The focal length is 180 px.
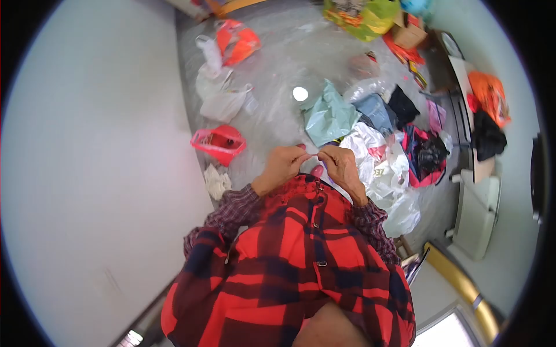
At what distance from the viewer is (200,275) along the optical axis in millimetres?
194

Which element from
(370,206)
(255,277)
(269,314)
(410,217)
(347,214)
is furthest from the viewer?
(410,217)

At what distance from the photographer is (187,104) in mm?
1270

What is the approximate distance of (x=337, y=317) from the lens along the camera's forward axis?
14.8 cm

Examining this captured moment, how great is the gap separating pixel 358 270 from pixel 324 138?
0.975 m

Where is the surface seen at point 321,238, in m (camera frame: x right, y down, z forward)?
(0.092, 0.109, 0.304)

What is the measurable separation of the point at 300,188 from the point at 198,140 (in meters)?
0.810

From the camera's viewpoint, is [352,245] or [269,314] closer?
[269,314]

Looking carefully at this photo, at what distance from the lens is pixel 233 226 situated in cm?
37.2

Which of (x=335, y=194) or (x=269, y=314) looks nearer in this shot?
(x=269, y=314)

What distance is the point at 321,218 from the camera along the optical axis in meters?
0.362

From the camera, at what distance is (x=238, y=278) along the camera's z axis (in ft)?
0.636

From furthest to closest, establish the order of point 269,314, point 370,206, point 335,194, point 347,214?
point 335,194
point 347,214
point 370,206
point 269,314

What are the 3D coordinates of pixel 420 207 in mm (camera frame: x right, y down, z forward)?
(1208, 237, 1057)

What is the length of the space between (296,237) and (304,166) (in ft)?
3.602

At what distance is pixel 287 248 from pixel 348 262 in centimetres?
9.7

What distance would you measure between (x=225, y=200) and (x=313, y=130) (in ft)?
2.750

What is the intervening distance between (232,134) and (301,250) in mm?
1014

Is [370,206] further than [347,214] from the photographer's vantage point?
No

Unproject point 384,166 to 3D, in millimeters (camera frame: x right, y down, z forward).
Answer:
(774, -84, 1052)

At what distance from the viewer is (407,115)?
1016 mm

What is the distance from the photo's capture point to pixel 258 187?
1.232ft

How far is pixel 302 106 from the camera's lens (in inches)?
42.99
